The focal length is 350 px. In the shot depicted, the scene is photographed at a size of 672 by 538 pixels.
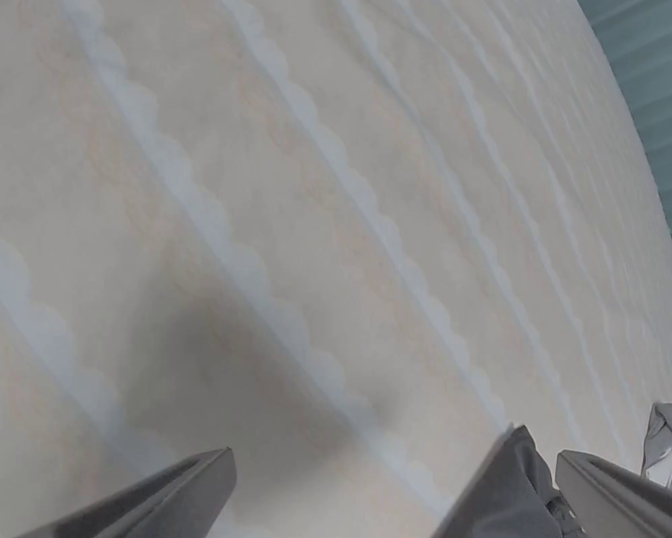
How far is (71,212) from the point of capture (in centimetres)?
11.8

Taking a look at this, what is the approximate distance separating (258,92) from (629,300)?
587 millimetres

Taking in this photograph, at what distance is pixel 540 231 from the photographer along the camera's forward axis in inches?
11.47

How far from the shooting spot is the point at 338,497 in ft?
0.483

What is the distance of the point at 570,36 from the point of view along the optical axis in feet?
1.842

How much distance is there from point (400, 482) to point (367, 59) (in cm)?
25.3

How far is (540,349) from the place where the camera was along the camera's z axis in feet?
0.853

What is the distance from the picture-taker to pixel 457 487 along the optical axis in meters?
0.185

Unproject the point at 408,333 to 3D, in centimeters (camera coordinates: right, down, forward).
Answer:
(4.0, 3.5, 18.9)

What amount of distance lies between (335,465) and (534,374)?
0.625 feet

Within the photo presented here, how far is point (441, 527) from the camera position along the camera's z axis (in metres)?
0.172

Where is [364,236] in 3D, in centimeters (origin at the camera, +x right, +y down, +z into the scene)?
(1.5, -1.7, 18.5)

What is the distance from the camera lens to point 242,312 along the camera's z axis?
0.146 meters

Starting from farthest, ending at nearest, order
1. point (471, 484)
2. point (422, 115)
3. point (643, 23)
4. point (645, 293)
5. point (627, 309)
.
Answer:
point (643, 23) → point (645, 293) → point (627, 309) → point (422, 115) → point (471, 484)

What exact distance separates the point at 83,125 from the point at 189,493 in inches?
5.47

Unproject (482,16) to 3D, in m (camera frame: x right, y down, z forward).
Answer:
(0.151, -0.284, 0.318)

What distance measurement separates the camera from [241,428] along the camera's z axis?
134 millimetres

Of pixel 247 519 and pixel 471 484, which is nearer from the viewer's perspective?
pixel 247 519

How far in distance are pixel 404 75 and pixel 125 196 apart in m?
0.191

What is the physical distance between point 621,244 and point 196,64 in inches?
23.74

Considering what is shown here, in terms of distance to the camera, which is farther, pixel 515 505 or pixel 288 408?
pixel 515 505

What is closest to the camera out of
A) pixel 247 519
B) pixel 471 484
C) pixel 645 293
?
pixel 247 519

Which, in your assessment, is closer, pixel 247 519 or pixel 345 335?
pixel 247 519
